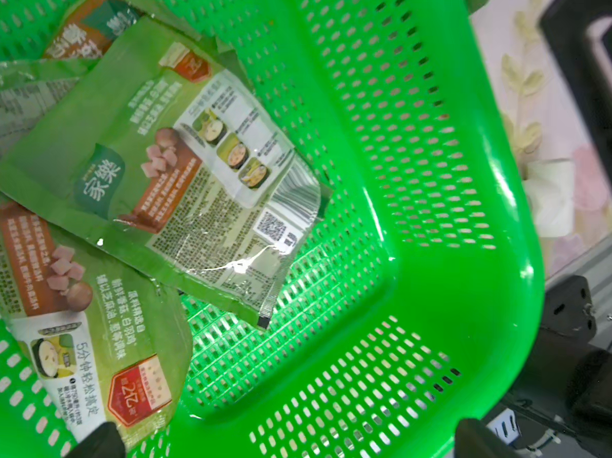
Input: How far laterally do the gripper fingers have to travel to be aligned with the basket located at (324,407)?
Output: 2.4 centimetres right, roughly.
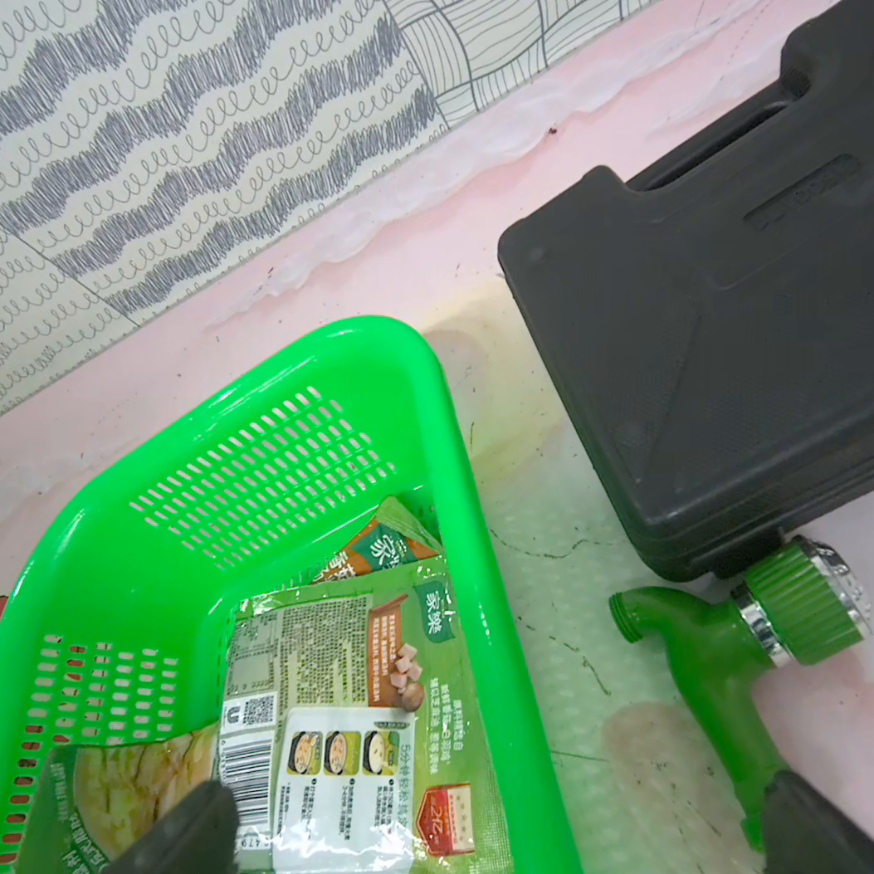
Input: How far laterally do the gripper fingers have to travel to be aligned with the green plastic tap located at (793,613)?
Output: 10.2 centimetres right, roughly.
